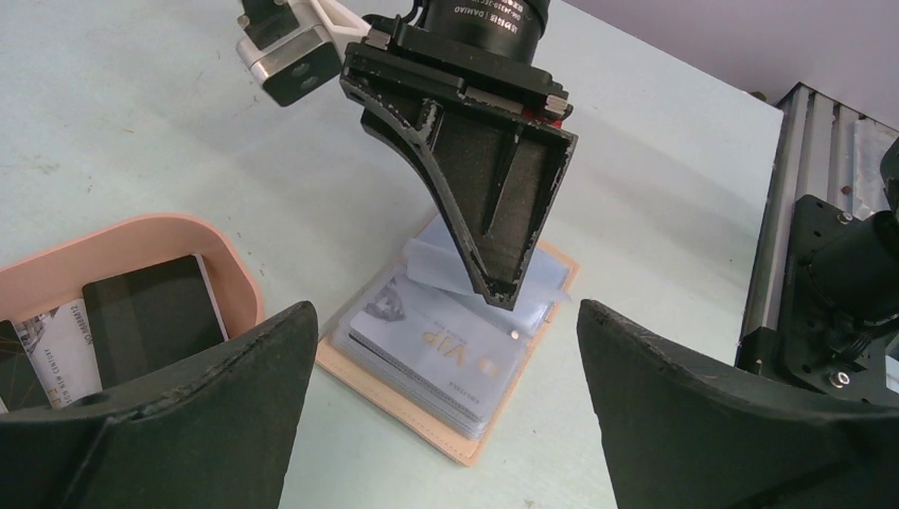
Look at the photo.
- If horizontal pixel positions are counted from the image's right edge, is the black credit card @ [154, 318]'s value smaller or larger than the gripper's?
- Larger
- Is the horizontal gap from the black credit card @ [154, 318] to the right edge bigger than half the image width?
- Yes
